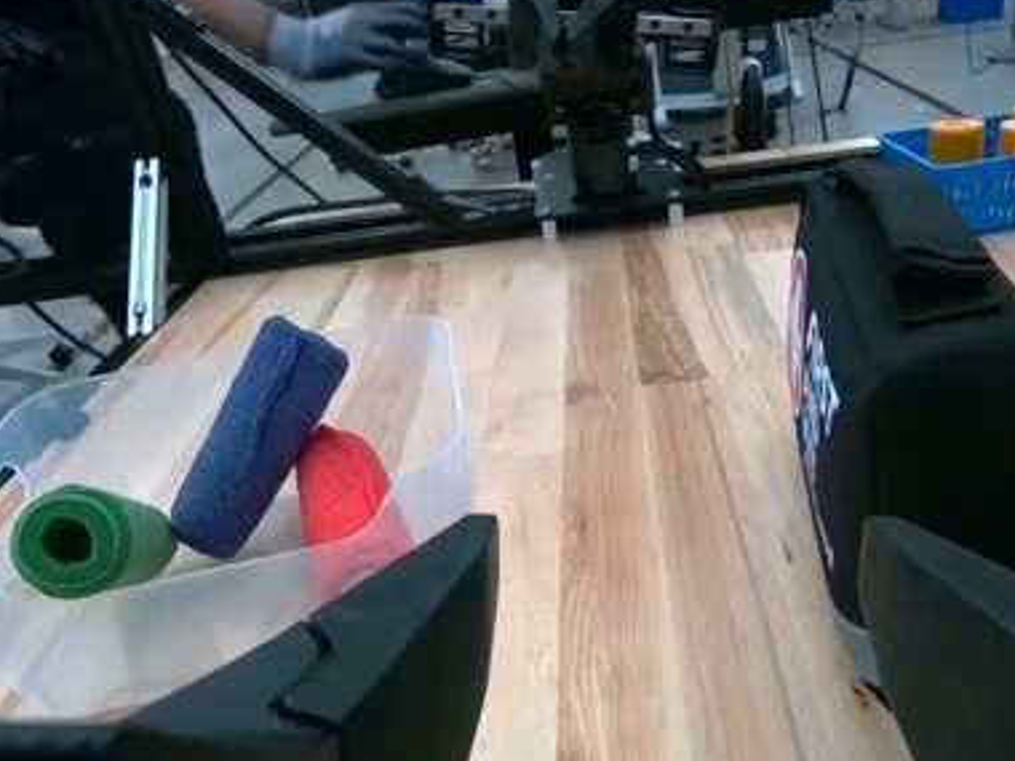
If the green roll near column 92, row 540 tows the blue roll near column 292, row 369 behind it, which way is the pair heading in the image, left or right?
=> left
Tap the green roll near column 92, row 540 on its left side, camera view. Does the green roll near column 92, row 540 end up closer or farther, relative to the blue roll near column 292, row 369?
=> closer
With scissors working up from the picture's bottom, which of the green roll near column 92, row 540 or the blue roll near column 292, row 369 do they reach first?
=> the green roll
